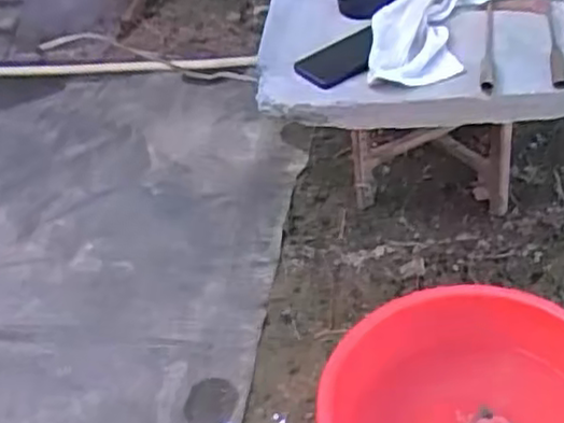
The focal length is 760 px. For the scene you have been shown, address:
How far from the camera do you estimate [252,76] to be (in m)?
1.669

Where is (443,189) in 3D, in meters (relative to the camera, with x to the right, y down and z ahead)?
(0.288, -0.039, 1.331)

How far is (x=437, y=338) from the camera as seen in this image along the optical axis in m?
1.002

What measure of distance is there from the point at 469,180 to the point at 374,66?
392mm

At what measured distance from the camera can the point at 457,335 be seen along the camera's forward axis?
3.290 feet

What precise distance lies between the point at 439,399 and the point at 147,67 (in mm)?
1155

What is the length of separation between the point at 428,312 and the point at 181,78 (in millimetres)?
967

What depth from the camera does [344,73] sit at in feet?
3.364

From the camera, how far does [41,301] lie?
50.90 inches

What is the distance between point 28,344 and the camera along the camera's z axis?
3.997 ft

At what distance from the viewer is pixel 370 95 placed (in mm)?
1017

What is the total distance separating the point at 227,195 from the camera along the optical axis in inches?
57.24

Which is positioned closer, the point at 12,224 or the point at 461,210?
the point at 461,210

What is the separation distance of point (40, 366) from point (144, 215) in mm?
350

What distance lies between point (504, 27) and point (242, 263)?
0.564m

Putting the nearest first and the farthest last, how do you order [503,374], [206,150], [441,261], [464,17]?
[503,374] → [464,17] → [441,261] → [206,150]

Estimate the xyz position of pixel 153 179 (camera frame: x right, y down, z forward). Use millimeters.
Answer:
(-241, -60, 1482)

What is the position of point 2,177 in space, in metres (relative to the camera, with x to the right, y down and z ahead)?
(-0.558, -0.067, 1.611)

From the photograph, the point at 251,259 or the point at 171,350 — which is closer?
the point at 171,350

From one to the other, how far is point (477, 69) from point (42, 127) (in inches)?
43.07

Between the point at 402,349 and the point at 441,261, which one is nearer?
the point at 402,349

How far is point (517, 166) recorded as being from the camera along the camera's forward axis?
1.347 m

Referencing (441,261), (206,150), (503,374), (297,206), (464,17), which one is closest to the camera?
(503,374)
